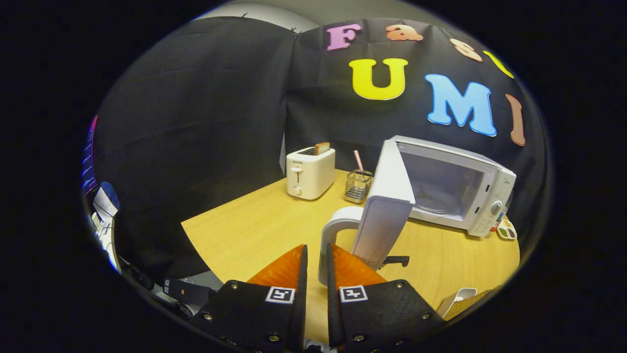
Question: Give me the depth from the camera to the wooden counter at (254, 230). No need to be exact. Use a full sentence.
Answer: Relative to the camera, the wooden counter at (254, 230) sits at a depth of 38 cm.

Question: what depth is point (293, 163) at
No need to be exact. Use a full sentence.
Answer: Looking through the camera, point (293, 163) is about 48 cm away.

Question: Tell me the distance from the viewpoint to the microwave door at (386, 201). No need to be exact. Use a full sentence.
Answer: The distance between the lens and the microwave door at (386, 201) is 9 cm.

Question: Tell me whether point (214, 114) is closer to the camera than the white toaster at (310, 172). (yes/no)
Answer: no

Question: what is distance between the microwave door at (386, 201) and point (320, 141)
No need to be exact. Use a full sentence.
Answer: The actual distance between the microwave door at (386, 201) and point (320, 141) is close to 85 cm.

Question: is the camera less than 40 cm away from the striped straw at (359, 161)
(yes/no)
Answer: no

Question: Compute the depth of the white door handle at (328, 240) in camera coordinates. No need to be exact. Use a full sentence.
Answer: The depth at the white door handle at (328, 240) is 14 cm.

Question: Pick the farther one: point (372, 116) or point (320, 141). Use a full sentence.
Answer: Between point (372, 116) and point (320, 141), the greater distance from the camera belongs to point (320, 141).

